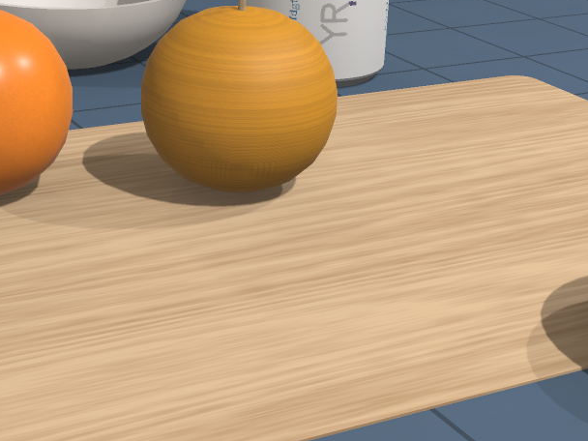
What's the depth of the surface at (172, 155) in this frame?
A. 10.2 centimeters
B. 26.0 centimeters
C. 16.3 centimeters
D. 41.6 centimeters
D. 41.6 centimeters
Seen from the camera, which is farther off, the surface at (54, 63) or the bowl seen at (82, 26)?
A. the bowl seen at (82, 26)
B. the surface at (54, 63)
A. the bowl seen at (82, 26)
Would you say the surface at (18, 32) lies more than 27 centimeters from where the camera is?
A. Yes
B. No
A. Yes
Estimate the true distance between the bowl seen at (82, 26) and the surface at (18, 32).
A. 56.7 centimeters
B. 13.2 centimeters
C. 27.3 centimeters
B. 13.2 centimeters
